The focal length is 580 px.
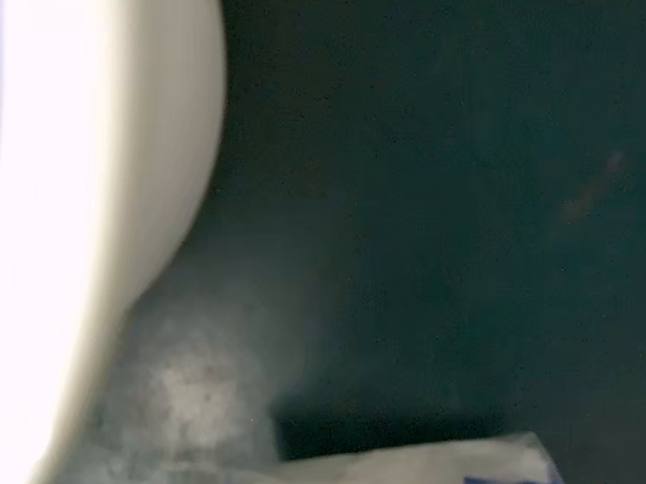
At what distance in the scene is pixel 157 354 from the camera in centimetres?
10.2

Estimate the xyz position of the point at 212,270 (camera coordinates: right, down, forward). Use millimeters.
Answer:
(-18, 5, 99)

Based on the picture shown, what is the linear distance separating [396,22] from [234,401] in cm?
6.4

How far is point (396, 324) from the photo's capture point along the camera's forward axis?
98mm

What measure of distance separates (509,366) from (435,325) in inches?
0.59

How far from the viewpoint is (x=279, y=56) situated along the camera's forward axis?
0.308 ft

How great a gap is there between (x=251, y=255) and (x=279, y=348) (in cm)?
1.6

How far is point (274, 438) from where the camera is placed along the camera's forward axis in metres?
0.102

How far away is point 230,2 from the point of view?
93 mm

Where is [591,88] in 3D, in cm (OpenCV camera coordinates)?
(4.3, -2.2, 9.1)

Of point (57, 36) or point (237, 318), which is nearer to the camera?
point (57, 36)

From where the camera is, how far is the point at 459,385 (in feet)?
0.325

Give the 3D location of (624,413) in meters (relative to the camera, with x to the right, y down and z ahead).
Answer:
(0.054, 0.029, 0.097)

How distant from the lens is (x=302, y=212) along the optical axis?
9.7 cm

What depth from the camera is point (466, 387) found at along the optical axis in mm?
99

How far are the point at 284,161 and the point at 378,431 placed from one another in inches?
1.84

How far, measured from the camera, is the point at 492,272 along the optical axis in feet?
0.315

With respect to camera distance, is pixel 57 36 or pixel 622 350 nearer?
pixel 57 36

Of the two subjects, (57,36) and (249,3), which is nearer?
(57,36)

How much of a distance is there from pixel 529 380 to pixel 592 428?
0.015 m

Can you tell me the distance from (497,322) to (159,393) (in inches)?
2.38
